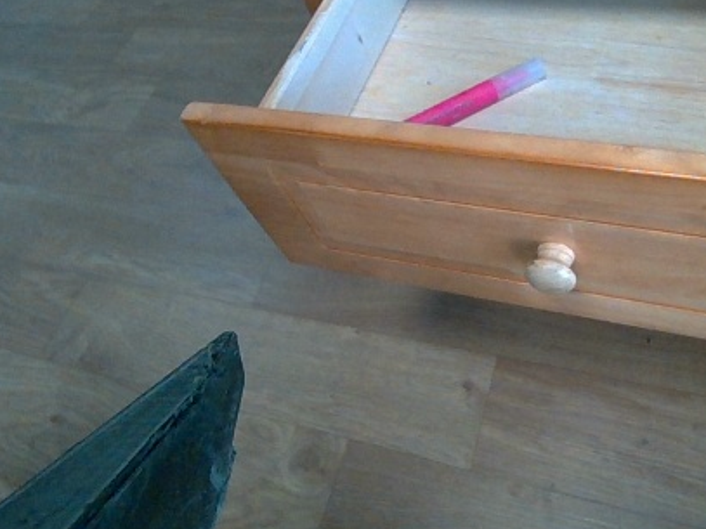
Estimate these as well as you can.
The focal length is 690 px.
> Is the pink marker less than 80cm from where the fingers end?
Yes
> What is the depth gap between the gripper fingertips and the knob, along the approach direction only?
Around 18.8cm
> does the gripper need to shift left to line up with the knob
No
